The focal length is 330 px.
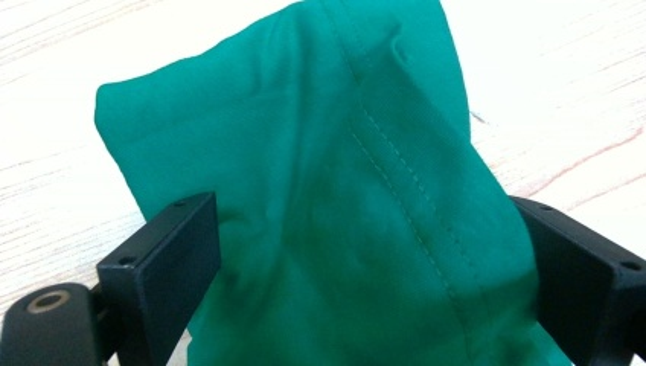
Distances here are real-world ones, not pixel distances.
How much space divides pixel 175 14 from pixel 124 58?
0.03 m

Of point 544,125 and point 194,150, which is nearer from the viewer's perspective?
point 194,150

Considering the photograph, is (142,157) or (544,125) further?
(544,125)

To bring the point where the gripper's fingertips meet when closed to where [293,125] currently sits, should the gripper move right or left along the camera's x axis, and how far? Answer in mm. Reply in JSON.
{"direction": "left", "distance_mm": 18}

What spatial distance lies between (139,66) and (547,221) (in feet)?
0.52

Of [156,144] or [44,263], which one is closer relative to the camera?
[156,144]

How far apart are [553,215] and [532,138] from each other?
0.229 feet

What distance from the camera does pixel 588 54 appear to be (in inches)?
5.62

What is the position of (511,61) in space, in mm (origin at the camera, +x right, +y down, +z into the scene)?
(81, -53, 142)

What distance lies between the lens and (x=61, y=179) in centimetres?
13.2

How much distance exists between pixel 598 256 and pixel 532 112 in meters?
0.09

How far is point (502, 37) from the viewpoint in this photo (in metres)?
0.14

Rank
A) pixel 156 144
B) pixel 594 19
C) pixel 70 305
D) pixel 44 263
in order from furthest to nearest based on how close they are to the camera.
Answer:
pixel 594 19
pixel 44 263
pixel 156 144
pixel 70 305

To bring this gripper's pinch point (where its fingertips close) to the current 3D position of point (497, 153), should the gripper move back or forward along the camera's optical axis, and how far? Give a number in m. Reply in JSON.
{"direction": "forward", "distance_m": 0.021}

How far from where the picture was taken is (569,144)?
135 millimetres

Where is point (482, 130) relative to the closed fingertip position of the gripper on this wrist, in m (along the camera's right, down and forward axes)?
(0.056, -0.029, 0.023)

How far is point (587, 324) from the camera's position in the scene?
0.211ft

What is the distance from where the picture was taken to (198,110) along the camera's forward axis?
91 mm

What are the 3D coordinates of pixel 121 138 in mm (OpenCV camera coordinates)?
(-55, -12, 89)

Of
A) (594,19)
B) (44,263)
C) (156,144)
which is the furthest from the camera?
(594,19)

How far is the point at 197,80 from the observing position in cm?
9.1

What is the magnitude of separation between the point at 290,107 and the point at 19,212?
121mm

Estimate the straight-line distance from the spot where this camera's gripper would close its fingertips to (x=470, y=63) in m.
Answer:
0.09

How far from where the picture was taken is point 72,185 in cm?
13.1

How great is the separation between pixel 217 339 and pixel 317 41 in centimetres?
9.0

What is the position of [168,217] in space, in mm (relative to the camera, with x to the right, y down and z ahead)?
(-37, 8, 79)

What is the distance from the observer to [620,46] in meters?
0.14
